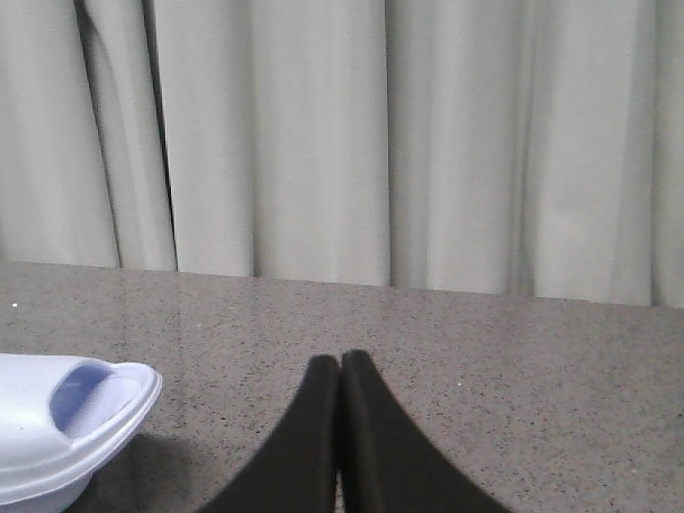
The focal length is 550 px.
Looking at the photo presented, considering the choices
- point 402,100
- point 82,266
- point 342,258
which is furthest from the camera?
point 82,266

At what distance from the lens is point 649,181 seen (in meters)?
0.593

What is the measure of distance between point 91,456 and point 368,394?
0.757 ft

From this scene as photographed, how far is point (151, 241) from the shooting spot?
26.73 inches

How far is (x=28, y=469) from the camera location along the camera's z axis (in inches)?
10.53

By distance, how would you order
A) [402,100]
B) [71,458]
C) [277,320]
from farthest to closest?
1. [402,100]
2. [277,320]
3. [71,458]

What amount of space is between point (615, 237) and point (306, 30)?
406 mm

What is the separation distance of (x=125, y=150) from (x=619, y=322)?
58.4 centimetres

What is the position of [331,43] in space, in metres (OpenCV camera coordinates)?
(-0.011, -0.225, 0.580)

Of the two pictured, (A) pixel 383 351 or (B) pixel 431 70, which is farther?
(B) pixel 431 70

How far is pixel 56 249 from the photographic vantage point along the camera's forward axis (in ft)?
2.318

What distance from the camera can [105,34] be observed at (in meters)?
0.611

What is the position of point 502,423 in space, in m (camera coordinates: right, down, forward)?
(0.118, 0.123, 0.413)

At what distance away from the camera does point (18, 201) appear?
70.4 cm

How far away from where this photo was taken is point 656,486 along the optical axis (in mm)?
356

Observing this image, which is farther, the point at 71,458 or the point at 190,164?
the point at 190,164

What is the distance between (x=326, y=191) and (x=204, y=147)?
14.9cm

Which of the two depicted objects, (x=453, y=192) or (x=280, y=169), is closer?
(x=453, y=192)

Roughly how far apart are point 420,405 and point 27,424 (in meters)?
0.269

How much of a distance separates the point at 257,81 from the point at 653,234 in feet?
1.568

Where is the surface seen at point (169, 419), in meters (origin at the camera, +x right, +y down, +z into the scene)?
(-0.127, 0.119, 0.410)

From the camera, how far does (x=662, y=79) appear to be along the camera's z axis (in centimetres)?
57.1

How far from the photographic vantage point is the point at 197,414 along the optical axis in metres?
0.415
